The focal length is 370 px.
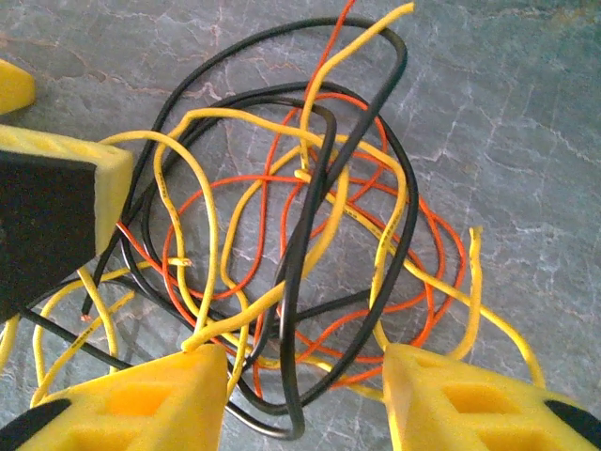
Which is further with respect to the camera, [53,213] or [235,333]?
[235,333]

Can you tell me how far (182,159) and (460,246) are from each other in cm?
12.2

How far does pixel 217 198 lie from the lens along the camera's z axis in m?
0.158

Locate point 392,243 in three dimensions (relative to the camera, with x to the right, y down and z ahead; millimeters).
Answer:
(34, 8, 140)

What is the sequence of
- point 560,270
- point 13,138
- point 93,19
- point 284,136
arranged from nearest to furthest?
point 13,138 < point 560,270 < point 284,136 < point 93,19

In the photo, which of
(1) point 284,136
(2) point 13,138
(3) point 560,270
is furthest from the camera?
(1) point 284,136

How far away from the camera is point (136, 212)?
0.164 m

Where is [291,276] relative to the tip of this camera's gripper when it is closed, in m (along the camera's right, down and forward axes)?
(-0.003, -0.023, -0.012)

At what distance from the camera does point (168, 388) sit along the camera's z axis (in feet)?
0.226

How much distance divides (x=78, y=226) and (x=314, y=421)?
0.357ft

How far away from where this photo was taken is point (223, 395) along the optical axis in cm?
9.0

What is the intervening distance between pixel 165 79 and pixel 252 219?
80 millimetres

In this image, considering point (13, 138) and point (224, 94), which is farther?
point (224, 94)

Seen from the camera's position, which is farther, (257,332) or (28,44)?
(28,44)

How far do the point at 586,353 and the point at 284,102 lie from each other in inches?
5.76

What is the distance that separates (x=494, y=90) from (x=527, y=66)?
0.050 ft

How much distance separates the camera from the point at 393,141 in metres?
0.139

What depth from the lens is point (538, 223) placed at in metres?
0.134

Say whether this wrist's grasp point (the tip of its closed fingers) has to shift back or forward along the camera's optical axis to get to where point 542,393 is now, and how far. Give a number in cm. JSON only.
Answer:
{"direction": "back", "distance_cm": 2.8}

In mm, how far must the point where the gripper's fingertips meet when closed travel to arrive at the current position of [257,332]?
51

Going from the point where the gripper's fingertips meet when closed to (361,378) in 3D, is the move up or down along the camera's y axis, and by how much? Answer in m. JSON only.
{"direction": "down", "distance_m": 0.023}

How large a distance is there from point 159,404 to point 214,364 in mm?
14

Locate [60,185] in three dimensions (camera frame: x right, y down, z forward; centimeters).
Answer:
(-7.0, -1.1, 10.5)

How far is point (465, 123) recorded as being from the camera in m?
0.143

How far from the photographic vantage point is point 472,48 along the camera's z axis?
0.479 ft

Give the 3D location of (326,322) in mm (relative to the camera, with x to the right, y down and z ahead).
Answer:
(9, 39, 143)

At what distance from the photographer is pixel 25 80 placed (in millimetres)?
177
